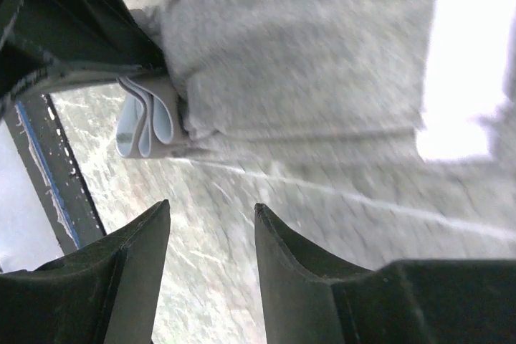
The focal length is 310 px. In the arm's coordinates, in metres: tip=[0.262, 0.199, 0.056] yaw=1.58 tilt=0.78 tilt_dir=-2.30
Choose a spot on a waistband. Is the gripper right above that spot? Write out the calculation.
Waistband: at (145, 125)
Spot straight below the gripper: (260, 178)
Offset right in the image ≈ -0.054 m
Offset up in the image ≈ 0.031 m
Image right, in the arm's axes = (cos(yaw), sin(yaw)) = (cos(1.58), sin(1.58)) = (-0.009, 1.000)
Image up, in the arm's axes = (-sin(yaw), cos(yaw)) = (-1.000, -0.009)
Move = offset right × image right + offset up × image up = -0.054 × (-0.009, 1.000) + 0.031 × (-1.000, -0.009) = (-0.031, -0.054) m
Goal = tip + move = (0.262, 0.199) + (-0.031, -0.054) = (0.231, 0.145) m
Length of the move = √((-0.031)² + (-0.054)²) = 0.062 m
Lined up (within 0.02 m)? 0.062 ≥ 0.02, so no
